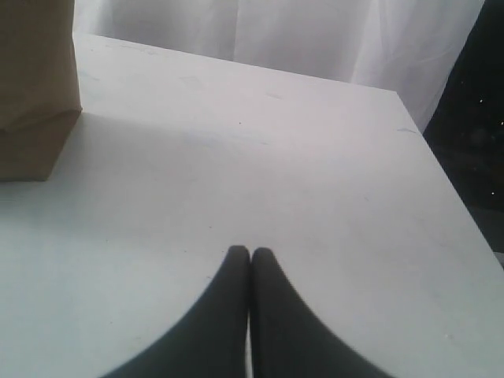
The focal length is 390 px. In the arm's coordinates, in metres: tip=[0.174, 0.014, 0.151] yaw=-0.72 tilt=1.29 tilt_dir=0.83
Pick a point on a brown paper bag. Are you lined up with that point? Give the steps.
Brown paper bag: pixel (39, 84)
Spot straight below the gripper: below the picture
Offset right in the picture ≈ -0.174 m
Offset up in the picture ≈ 0.236 m
Picture right, in the arm's axes = (cos(yaw), sin(yaw)) = (cos(-0.72), sin(-0.72)) = (0.752, -0.659)
Picture up, in the arm's axes = (-sin(yaw), cos(yaw)) = (0.659, 0.752)
Move = offset right × picture right + offset up × picture up = -0.174 × (0.752, -0.659) + 0.236 × (0.659, 0.752) = (0.025, 0.292) m
New position = tip + move = (0.174, 0.014) + (0.025, 0.292) = (0.199, 0.306) m
Distance to move = √(0.025² + 0.292²) = 0.293 m
Lined up (within 0.02 m)? 0.293 ≥ 0.02, so no
